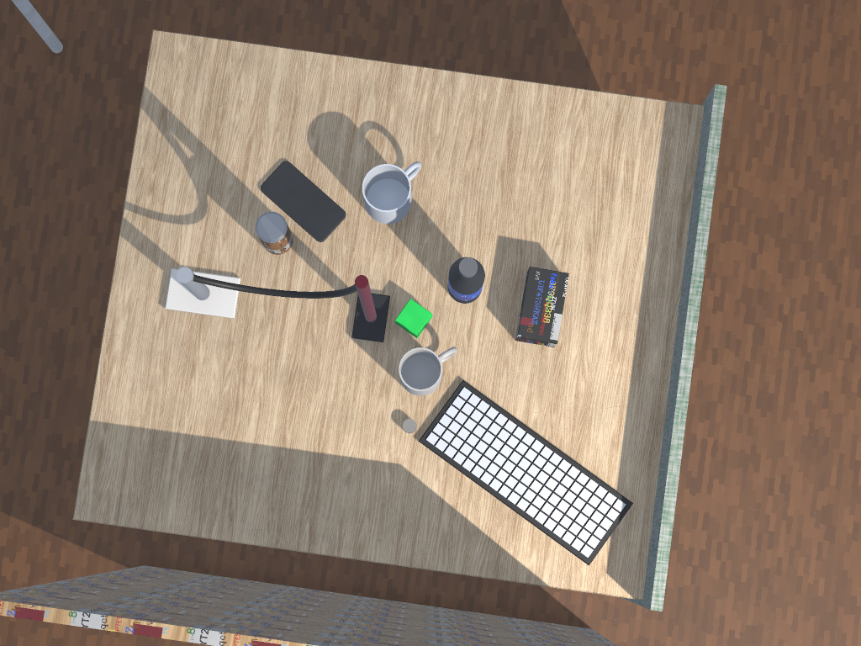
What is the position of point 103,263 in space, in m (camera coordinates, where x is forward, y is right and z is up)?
(3.816, -0.747, 0.135)

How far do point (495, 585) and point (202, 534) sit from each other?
1.060 meters

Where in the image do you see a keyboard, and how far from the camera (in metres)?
[525,472], 2.850 metres

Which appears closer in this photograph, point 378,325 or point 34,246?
point 378,325

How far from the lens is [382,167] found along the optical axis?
2821mm

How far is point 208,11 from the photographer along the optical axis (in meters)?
3.884

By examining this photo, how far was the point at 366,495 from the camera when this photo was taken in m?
2.859

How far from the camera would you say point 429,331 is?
9.485 ft

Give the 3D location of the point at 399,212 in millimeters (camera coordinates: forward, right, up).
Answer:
(2835, -52, 187)

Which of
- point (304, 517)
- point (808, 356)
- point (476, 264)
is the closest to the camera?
point (476, 264)

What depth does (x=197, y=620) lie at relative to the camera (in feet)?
8.045

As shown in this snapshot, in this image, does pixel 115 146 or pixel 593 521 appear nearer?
pixel 593 521

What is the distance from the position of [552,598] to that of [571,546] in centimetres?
92.9

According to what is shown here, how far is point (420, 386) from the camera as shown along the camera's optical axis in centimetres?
287.6

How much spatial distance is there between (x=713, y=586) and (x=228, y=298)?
1.447 meters

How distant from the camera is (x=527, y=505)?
9.320ft

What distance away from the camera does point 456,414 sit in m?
2.858

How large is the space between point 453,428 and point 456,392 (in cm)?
6.2
